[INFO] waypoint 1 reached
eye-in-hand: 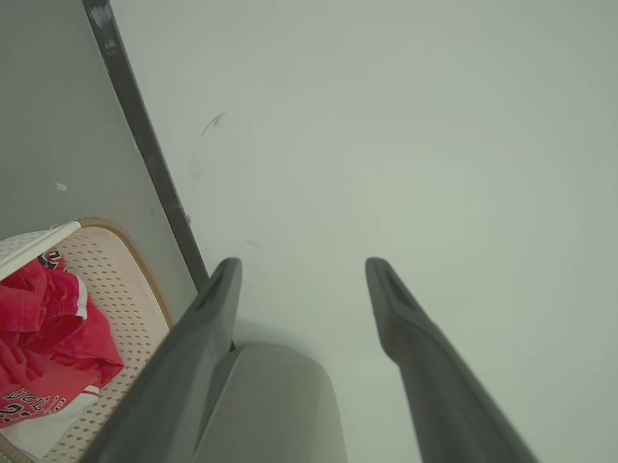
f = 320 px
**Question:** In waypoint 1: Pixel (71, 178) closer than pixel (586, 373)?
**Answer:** yes

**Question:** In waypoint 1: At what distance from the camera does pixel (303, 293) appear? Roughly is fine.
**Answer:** ~72 cm

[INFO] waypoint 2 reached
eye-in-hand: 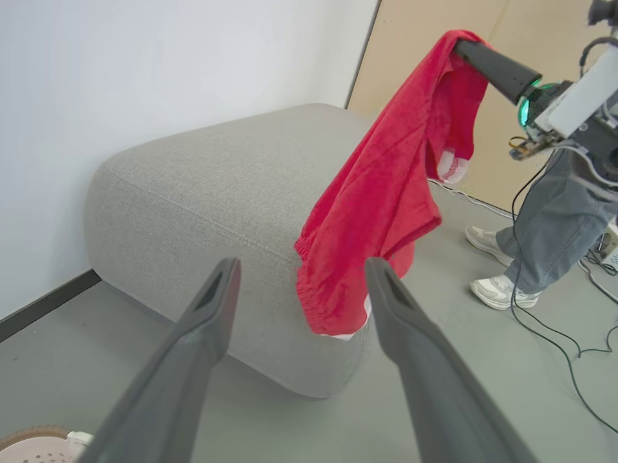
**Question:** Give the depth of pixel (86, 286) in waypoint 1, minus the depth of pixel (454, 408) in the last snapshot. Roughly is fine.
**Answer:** 37 cm

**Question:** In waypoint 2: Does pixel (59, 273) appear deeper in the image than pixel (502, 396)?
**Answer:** no

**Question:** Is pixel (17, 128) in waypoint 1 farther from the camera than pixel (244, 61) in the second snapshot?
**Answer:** no

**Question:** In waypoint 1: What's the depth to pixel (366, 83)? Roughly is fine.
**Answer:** ~48 cm

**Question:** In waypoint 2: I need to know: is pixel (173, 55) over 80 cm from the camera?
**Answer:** no

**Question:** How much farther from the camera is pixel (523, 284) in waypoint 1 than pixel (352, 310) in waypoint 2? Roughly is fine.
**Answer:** 26 cm

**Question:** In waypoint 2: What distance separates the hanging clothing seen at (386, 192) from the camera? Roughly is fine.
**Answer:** ~29 cm

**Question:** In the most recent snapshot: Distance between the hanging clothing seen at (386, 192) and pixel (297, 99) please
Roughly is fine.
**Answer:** ~102 cm

